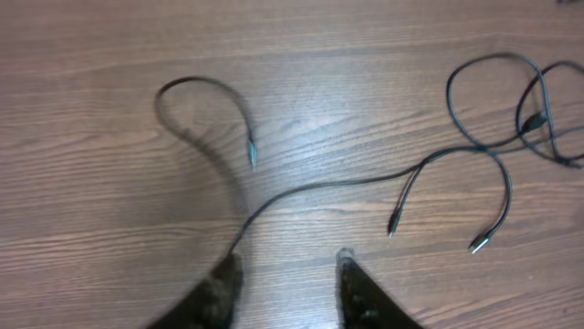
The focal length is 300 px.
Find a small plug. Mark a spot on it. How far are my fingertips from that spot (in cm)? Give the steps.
Where the fingertips would meet: pixel (289, 270), depth ≈ 9.5 cm
Small plug: pixel (479, 241), depth ≈ 42.9 cm
Forward = object depth - fingertip depth = 42.9 - 9.5 = 33.4 cm
Right of the fingertips ≈ 27.3 cm
Down from the fingertips ≈ 7.8 cm
Distance = √(forward² + right² + down²) = √(33.4² + 27.3² + 7.8²) = 43.8 cm
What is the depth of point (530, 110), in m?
0.44
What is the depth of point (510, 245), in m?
0.44
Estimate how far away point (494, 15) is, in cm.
42.9
